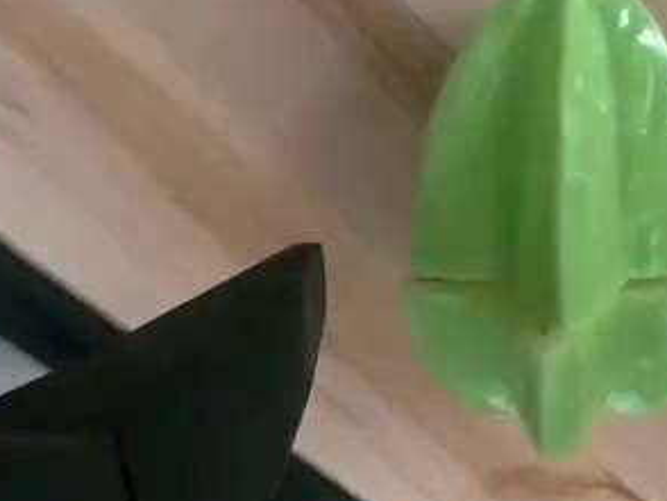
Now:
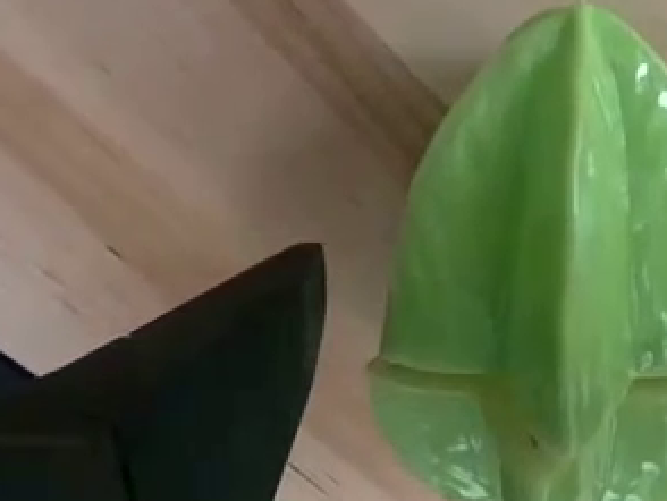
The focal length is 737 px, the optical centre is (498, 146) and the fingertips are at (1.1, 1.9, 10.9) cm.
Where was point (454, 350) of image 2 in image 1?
[471, 260]
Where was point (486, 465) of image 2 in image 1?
[497, 357]
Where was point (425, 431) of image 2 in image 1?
[451, 333]
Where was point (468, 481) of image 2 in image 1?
[488, 376]
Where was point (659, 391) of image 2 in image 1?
[647, 289]
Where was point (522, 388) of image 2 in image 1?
[530, 292]
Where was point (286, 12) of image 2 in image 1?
out of view
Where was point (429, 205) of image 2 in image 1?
[445, 137]
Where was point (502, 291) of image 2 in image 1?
[510, 206]
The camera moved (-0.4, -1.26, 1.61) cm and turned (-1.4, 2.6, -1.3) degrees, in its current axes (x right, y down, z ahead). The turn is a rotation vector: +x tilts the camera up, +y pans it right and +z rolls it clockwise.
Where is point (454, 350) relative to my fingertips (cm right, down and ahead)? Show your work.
In image 1: (471, 260)
Lens distortion: small
With the camera's turn undone = (471, 260) rotated by (1.4, -2.6, 1.3) degrees = (435, 241)
Shift in y = 241 − 350 = -109 px
Pixels from centre = 241 − 146 = 95 px
Depth = (focal length × move down − pixels from centre × move ahead) ÷ shift = (737 × (-1.26) − 95 × 1.61) ÷ (-109) = (-928.62 − 152.95) ÷ (-109) = -1081.57 ÷ (-109) = 9.9 cm
Right of the camera = (x − centre x) × depth ÷ focal length = (454 − 498) × 9.9 ÷ 737 = -0.6 cm
Down from the camera = (y − centre y) × depth ÷ focal length = (350 − 146) × 9.9 ÷ 737 = 2.7 cm
From the fingertips = (right, down, depth) − fingertips = (-0.6, 2.7, 9.9) − (1.1, 1.9, 10.9) = (-1.7, 0.8, -1.0) cm
Between the fingers? yes
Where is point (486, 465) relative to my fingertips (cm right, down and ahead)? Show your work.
In image 1: (497, 357)
Lens distortion: small
With the camera's turn undone = (497, 357) rotated by (1.4, -2.6, 1.3) degrees = (459, 337)
Shift in y = 337 − 465 = -128 px
Pixels from centre = 337 − 146 = 191 px
Depth = (focal length × move down − pixels from centre × move ahead) ÷ shift = (737 × (-1.26) − 191 × 1.61) ÷ (-128) = (-928.62 − 307.51) ÷ (-128) = -1236.13 ÷ (-128) = 9.7 cm
Right of the camera = (x − centre x) × depth ÷ focal length = (486 − 498) × 9.7 ÷ 737 = -0.2 cm
Down from the camera = (y − centre y) × depth ÷ focal length = (465 − 146) × 9.7 ÷ 737 = 4.2 cm
From the fingertips = (right, down, depth) − fingertips = (-0.2, 4.2, 9.7) − (1.1, 1.9, 10.9) = (-1.3, 2.3, -1.2) cm
Between the fingers? maybe
